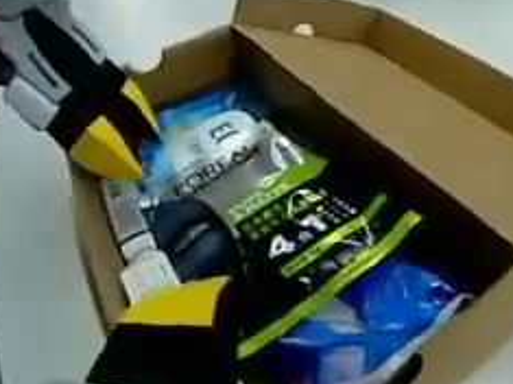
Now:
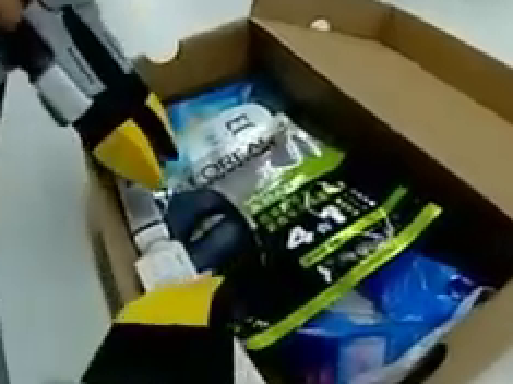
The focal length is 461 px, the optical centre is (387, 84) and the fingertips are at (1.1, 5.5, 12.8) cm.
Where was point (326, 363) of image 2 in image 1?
[308, 371]
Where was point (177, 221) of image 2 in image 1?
[163, 231]
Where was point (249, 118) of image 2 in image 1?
[233, 126]
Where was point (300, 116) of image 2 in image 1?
[283, 123]
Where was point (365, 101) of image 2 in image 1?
[345, 108]
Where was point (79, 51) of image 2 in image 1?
[44, 57]
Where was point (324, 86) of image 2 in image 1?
[305, 93]
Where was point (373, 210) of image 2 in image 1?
[354, 217]
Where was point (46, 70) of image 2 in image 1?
[10, 82]
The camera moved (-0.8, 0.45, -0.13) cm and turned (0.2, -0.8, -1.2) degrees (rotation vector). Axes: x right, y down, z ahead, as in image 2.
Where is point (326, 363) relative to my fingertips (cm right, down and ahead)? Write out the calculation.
In image 1: (308, 371)
Lens distortion: too large to triangulate
Depth ≈ 16.3 cm
Right of the camera ≈ -2.5 cm
Down from the camera ≈ 11.5 cm
From the fingertips = (right, down, depth) − fingertips = (-2.5, 11.5, 16.3) − (1.1, 5.5, 12.8) = (-3.6, 6.0, 3.5) cm
Between the fingers? no
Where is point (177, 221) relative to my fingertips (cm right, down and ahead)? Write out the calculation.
In image 1: (163, 231)
Lens distortion: too large to triangulate
Depth ≈ 24.5 cm
Right of the camera ≈ -12.5 cm
Down from the camera ≈ 8.2 cm
From the fingertips = (right, down, depth) − fingertips = (-12.5, 8.2, 24.5) − (1.1, 5.5, 12.8) = (-13.6, 2.7, 11.7) cm
Between the fingers? no
